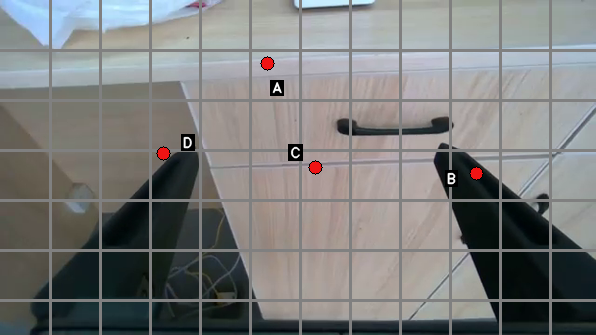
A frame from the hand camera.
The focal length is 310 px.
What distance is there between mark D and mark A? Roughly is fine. Roughly 88cm in a straight line.
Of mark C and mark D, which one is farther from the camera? Mark D is further.
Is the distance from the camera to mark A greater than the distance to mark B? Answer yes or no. yes
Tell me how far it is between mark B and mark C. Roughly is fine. I get 33cm.
